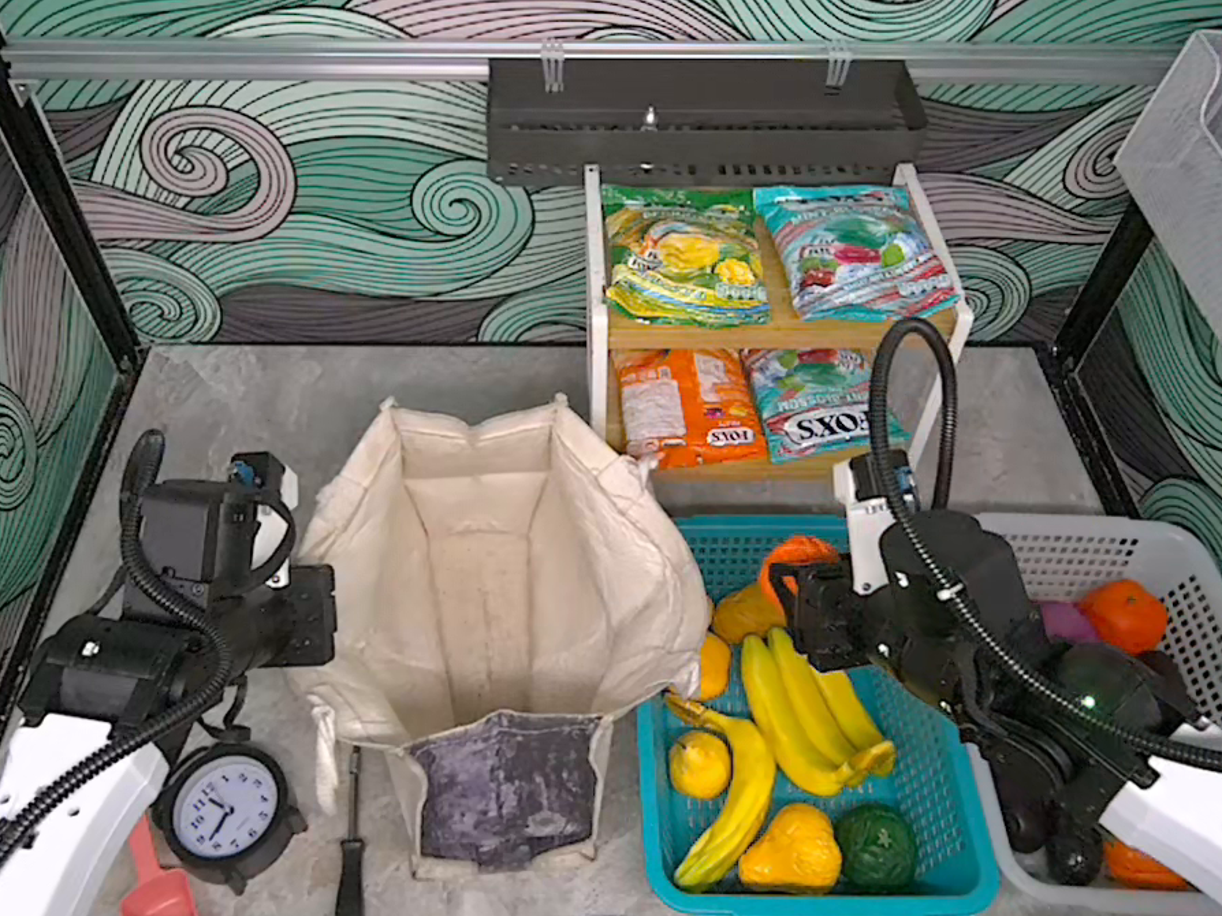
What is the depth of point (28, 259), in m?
1.062
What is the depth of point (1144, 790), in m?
0.481
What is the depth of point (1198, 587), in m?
0.913
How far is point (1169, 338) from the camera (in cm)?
108.7
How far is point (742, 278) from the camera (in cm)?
77.9
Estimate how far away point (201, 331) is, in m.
1.260
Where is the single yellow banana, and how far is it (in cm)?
(752, 778), 83.2 cm
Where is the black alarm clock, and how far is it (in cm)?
(224, 810), 84.4 cm
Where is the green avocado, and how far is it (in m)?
(875, 842), 0.800 m
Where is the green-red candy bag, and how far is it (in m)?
(846, 252), 0.789 m
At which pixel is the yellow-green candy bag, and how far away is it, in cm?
(675, 259), 78.7 cm
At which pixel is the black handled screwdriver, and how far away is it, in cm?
(351, 852), 84.2 cm
